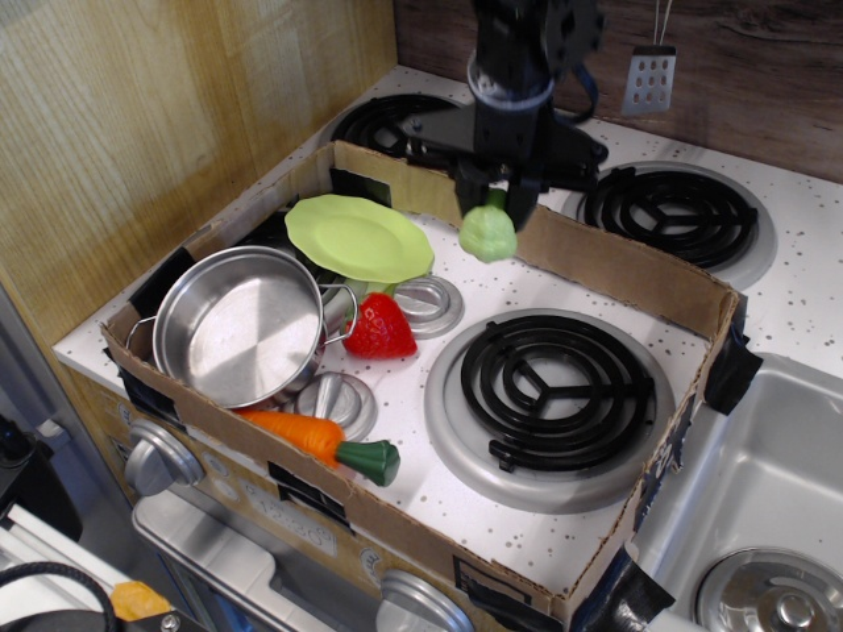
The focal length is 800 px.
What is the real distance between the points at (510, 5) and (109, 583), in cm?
25.0
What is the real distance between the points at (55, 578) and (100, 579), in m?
0.016
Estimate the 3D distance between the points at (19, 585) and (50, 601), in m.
0.014
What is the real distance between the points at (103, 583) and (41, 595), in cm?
2.0
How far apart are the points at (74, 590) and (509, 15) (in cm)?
25.7
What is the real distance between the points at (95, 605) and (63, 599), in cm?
1.1
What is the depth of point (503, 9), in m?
0.302
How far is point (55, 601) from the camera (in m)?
0.262
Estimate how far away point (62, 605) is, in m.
0.261
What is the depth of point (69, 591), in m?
0.264
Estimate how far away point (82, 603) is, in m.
0.261
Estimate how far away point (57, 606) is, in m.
0.261
